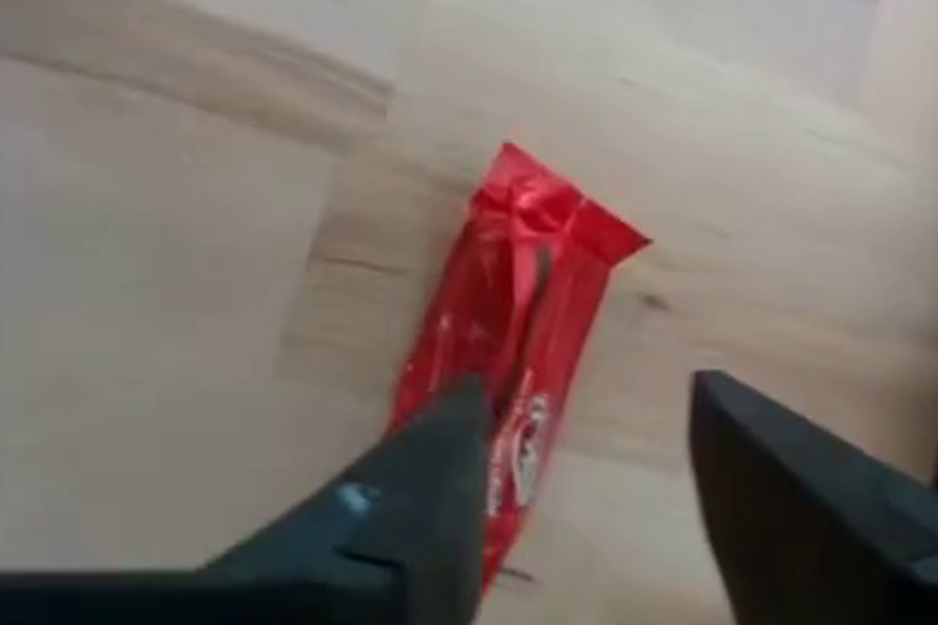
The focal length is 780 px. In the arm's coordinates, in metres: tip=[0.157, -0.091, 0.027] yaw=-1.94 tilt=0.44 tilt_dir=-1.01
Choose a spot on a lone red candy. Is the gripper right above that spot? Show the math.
Lone red candy: at (502, 344)
Going straight down, the gripper lands at: (544, 382)
Offset right in the picture ~ -0.008 m
Offset up in the picture ~ 0.008 m
Picture right, in the arm's axes = (cos(yaw), sin(yaw)) = (cos(-1.94), sin(-1.94)) = (-0.361, -0.933)
Picture up, in the arm's axes = (-sin(yaw), cos(yaw)) = (0.933, -0.361)
Move = offset right * picture right + offset up * picture up = -0.008 * (-0.361, -0.933) + 0.008 * (0.933, -0.361) = (0.010, 0.005) m
New position = tip + move = (0.157, -0.091) + (0.010, 0.005) = (0.167, -0.086) m
Distance to move = sqrt(0.010**2 + 0.005**2) = 0.011 m
Lined up (within 0.02 m)? 0.011 < 0.02, so yes
